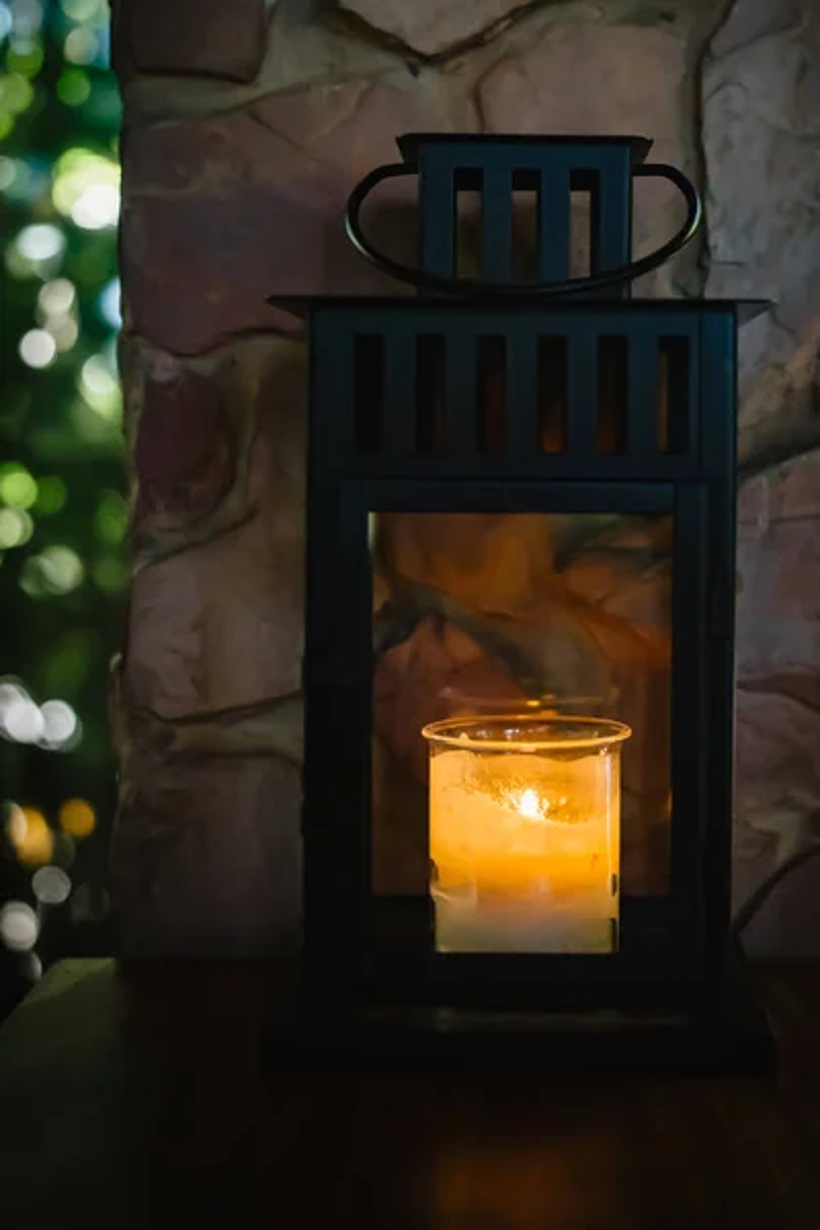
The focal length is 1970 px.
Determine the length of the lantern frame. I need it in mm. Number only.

271

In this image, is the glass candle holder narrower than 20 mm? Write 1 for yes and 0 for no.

0

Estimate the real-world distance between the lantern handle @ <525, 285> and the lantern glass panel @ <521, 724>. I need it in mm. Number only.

159

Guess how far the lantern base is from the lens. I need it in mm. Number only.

590

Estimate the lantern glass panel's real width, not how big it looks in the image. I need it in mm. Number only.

101

